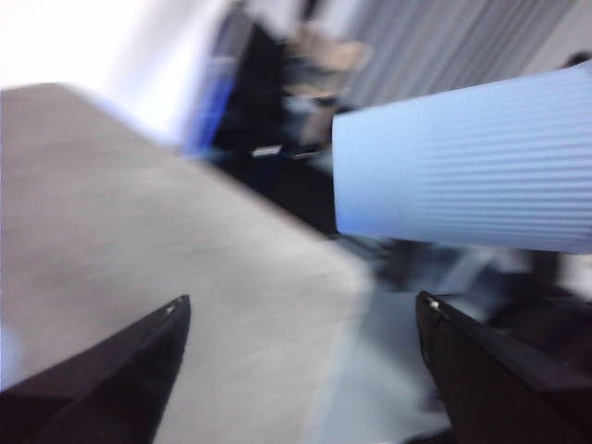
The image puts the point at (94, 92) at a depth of 39 in.
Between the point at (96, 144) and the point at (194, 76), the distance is 25 in.
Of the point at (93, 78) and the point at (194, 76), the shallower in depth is the point at (93, 78).
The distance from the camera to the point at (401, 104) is 6 in.
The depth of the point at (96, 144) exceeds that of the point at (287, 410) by 10 in.
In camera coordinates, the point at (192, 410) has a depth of 19 in.
